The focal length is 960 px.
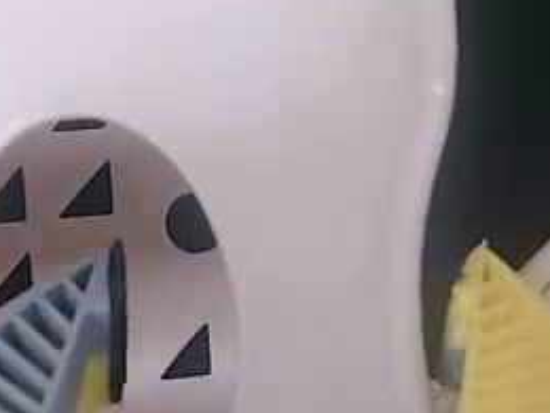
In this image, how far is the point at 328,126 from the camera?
10.0 cm

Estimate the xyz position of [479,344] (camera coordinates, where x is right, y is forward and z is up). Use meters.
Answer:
(0.022, 0.109, -0.015)

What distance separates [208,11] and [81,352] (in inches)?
1.63

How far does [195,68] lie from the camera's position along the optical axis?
0.098 m

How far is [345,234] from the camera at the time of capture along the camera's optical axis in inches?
4.07

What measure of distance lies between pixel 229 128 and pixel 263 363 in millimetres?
27

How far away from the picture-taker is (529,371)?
4.07 inches

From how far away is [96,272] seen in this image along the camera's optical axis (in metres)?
0.120

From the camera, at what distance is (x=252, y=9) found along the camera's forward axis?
97 mm

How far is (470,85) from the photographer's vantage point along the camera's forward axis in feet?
0.559

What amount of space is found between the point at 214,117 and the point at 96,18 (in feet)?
0.052

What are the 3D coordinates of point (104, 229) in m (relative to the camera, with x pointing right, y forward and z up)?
(-0.031, 0.173, -0.004)

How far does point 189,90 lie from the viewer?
0.098 meters

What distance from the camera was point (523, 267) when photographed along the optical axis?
0.177 metres

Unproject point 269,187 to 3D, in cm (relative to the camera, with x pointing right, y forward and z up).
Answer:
(-0.1, 10.1, 0.2)

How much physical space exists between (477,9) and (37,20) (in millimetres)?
95
